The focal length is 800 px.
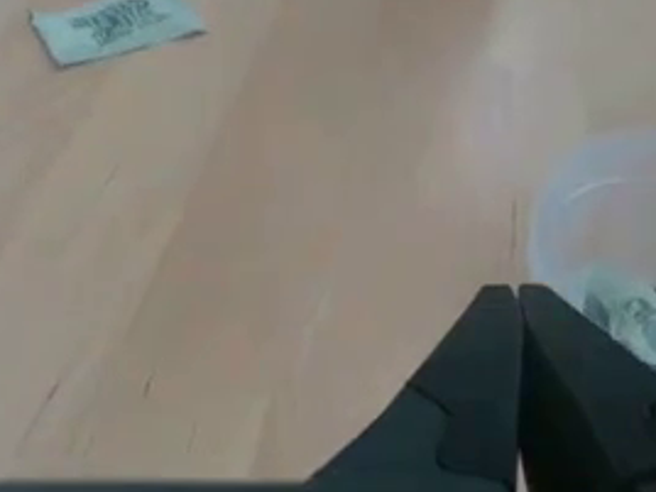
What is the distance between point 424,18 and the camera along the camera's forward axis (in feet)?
1.191

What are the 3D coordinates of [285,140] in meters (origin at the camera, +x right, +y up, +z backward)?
(-0.015, 0.040, -0.301)

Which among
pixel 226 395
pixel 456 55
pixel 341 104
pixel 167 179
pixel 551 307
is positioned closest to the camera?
pixel 551 307

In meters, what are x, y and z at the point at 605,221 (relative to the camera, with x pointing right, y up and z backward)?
(0.093, 0.008, -0.255)

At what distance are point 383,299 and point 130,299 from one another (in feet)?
0.255

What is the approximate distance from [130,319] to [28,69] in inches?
4.81

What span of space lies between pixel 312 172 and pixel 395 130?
0.042m

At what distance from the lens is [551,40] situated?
0.363 m

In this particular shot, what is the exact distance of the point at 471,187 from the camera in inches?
11.64

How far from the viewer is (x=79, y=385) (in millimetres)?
233

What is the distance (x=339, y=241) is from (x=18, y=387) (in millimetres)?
106

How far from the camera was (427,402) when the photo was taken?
72mm

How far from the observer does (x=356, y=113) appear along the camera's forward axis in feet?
1.035

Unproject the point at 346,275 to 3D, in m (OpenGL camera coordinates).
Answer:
(0.007, -0.010, -0.265)

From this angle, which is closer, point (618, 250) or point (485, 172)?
point (618, 250)

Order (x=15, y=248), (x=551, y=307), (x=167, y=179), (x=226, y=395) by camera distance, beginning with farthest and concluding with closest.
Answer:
(x=167, y=179), (x=15, y=248), (x=226, y=395), (x=551, y=307)

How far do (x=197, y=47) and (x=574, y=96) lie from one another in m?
0.162

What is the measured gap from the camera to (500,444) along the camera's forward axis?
2.51 inches

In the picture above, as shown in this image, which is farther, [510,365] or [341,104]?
[341,104]

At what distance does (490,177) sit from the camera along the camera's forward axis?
30.0cm

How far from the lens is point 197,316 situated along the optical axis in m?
0.250

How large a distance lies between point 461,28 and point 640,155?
14.0cm
